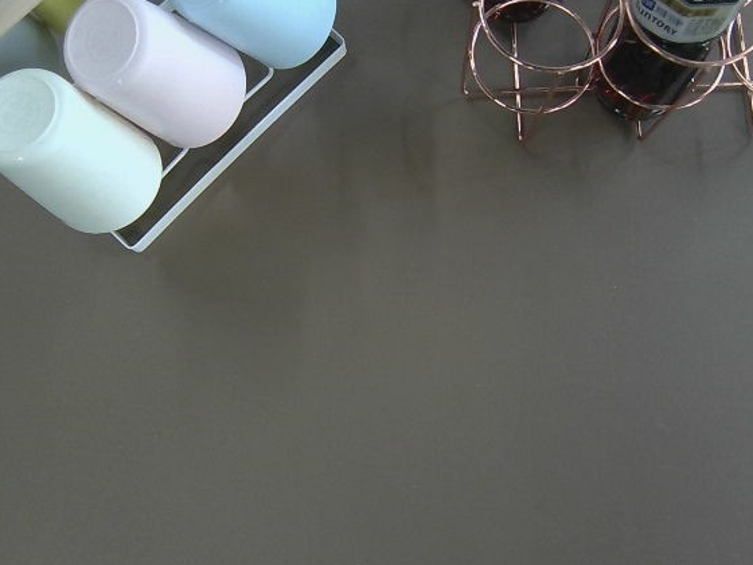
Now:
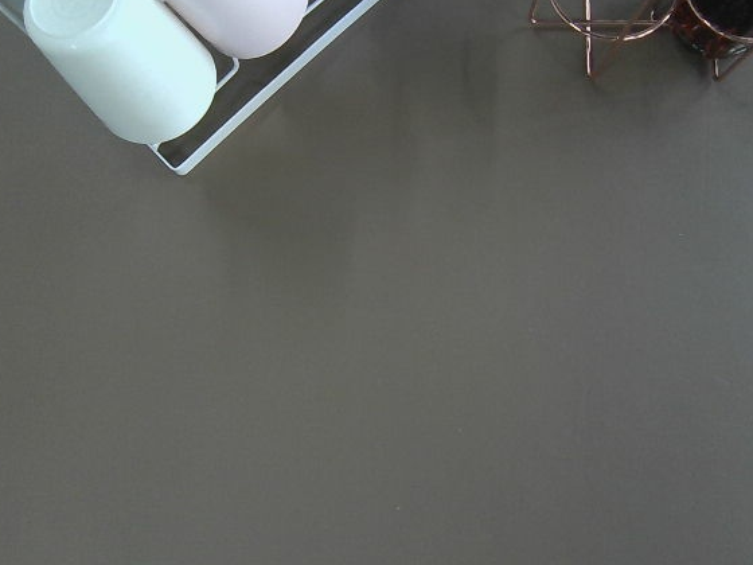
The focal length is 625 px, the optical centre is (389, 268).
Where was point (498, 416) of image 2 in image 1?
[449, 471]
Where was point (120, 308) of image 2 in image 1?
[83, 384]
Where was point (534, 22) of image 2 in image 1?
[467, 93]
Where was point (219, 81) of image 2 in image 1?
[168, 165]
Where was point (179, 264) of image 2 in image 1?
[138, 338]
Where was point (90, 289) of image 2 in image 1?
[54, 367]
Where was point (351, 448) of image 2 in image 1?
[310, 510]
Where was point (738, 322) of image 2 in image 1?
[673, 369]
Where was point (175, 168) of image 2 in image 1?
[131, 247]
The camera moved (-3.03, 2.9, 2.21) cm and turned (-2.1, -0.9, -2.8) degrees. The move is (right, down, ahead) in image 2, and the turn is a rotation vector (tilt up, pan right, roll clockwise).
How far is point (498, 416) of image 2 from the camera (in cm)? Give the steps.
Same point in image 1: (449, 471)
Lens distortion: small
With the camera's turn undone = (449, 471) rotated by (2.1, 0.9, 2.8) degrees = (449, 449)
Parallax in x = 449 - 498 = -49 px
Pixels from centre = 449 - 389 = 60 px
Depth = (focal length × move right - pixels from centre × move ahead) / parallax = (625 × (-3.03) - 60 × 2.21) / (-49) = (-1893.75 - 132.6) / (-49) = -2026.35 / (-49) = 41.4 cm
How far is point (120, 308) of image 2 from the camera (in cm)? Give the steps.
Same point in image 1: (83, 384)
Lens distortion: small
With the camera's turn undone = (83, 384) rotated by (2.1, 0.9, 2.8) degrees = (92, 345)
Parallax in y = 345 - 308 = 37 px
Pixels from centre = 345 - 268 = 77 px
Depth = (focal length × move down - pixels from centre × move ahead) / parallax = (625 × 2.9 - 77 × 2.21) / 37 = (1812.5 - 170.17) / 37 = 1642.33 / 37 = 44.4 cm
